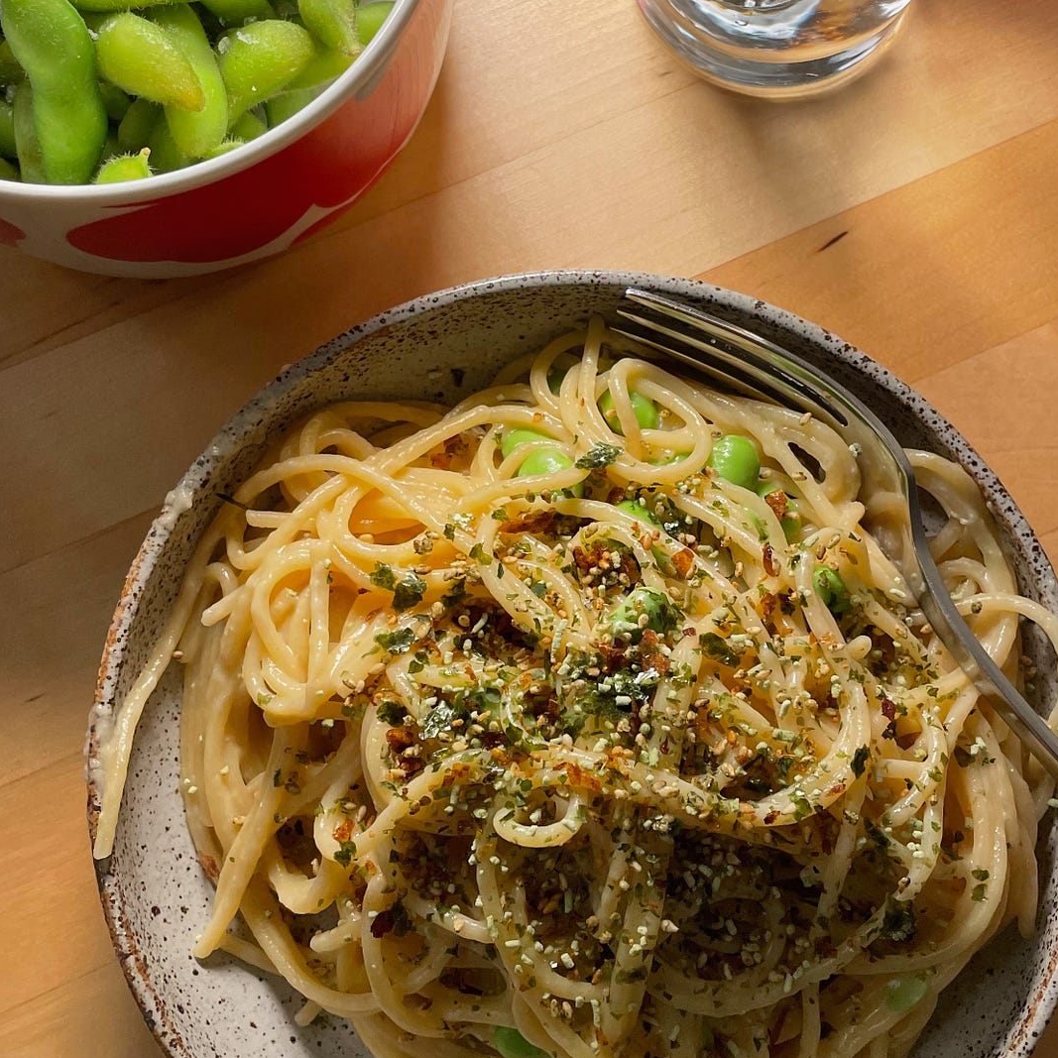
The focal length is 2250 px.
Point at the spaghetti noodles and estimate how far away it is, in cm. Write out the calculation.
Position in the image: (599, 753)
Edge pixels: (183, 591), (1030, 914)
Size in pixels = √((1030 − 183)² + (914 − 591)²) = 906 px
Real size ≈ 18.4 cm
Distance from the camera = focal length × real size ÷ size in pixels = 2250 × 18.4 ÷ 906 = 45.7 cm
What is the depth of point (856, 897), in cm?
45.2
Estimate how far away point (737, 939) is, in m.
0.449
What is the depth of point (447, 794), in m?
0.439
